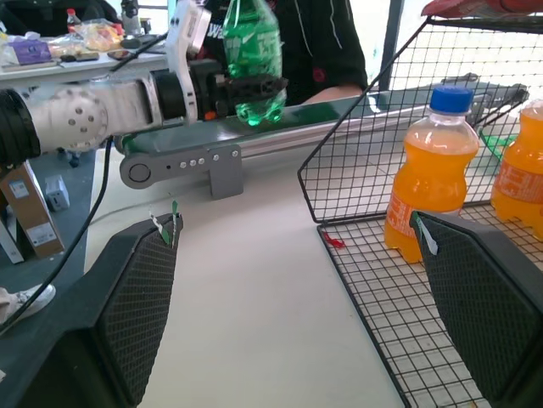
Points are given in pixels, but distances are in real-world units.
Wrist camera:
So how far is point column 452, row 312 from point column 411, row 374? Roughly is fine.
18 cm

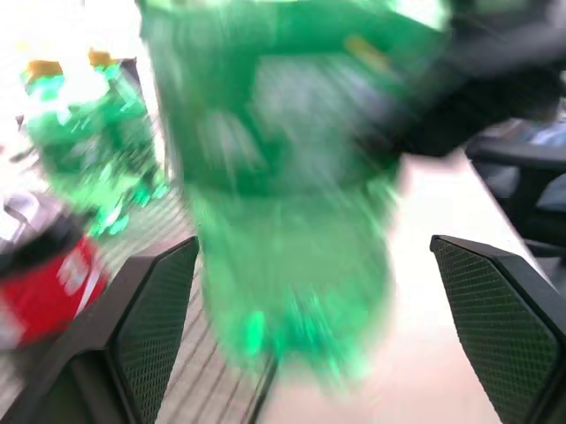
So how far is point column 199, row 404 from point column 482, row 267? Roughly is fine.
17 cm

